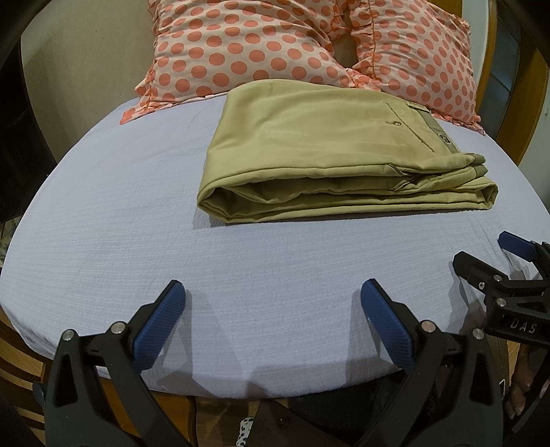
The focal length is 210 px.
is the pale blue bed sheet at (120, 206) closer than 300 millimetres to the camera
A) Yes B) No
A
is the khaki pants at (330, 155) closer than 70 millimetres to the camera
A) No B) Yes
A
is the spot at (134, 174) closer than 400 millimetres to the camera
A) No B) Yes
B
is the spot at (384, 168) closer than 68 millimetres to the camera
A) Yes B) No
B
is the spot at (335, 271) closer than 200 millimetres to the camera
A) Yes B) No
A
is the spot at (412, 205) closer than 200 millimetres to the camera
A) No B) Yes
B
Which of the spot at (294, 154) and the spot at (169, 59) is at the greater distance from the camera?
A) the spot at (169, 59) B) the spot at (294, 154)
A
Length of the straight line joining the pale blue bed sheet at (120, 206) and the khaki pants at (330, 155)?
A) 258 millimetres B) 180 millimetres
B
